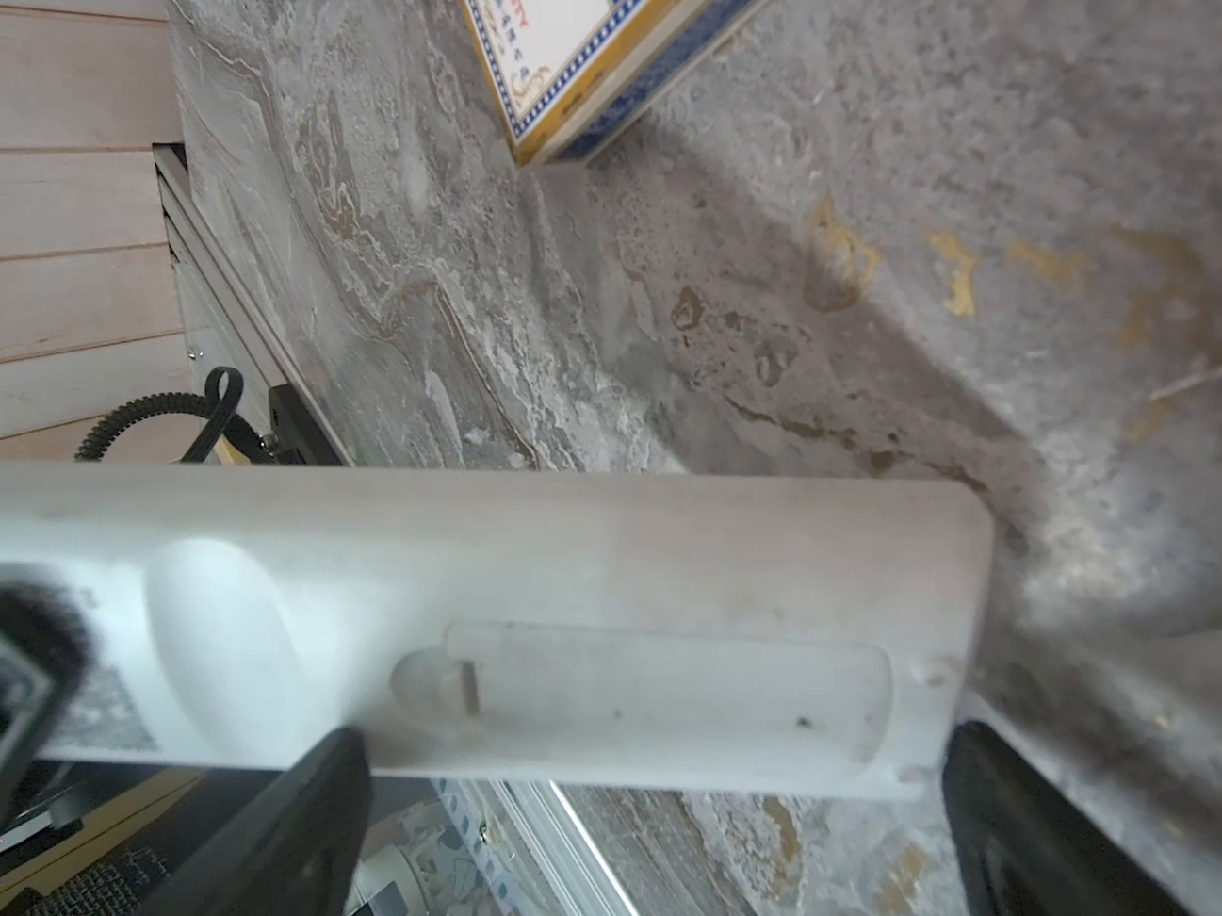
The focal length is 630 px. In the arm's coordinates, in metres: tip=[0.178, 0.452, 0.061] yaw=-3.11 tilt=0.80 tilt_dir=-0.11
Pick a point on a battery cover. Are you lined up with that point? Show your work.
Battery cover: at (671, 687)
Where the gripper would land if lowered straight down: (645, 762)
Offset right in the picture: about 0.006 m
Offset up in the picture: about 0.018 m
Picture right, in the arm's axes = (cos(yaw), sin(yaw)) = (cos(-3.11), sin(-3.11)) = (-1.000, -0.032)
Picture up, in the arm's axes = (-sin(yaw), cos(yaw)) = (0.032, -1.000)
Move = offset right * picture right + offset up * picture up = 0.006 * (-1.000, -0.032) + 0.018 * (0.032, -1.000) = (-0.005, -0.018) m
New position = tip + move = (0.178, 0.452) + (-0.005, -0.018) = (0.173, 0.434) m
Length of the move = sqrt((-0.005)^2 + (-0.018)^2) = 0.019 m
Lined up (within 0.02 m)? 0.019 < 0.02, so yes
